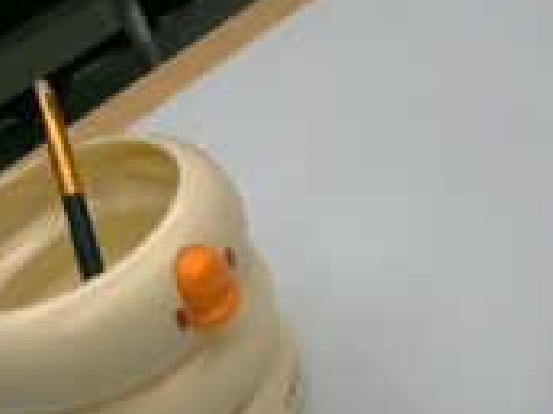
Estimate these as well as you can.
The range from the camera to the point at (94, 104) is 82 inches.
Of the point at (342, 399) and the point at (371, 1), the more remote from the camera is the point at (371, 1).
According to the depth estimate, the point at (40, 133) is 81 inches from the camera.
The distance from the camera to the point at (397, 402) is 9 inches.
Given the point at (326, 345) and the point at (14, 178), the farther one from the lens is the point at (326, 345).
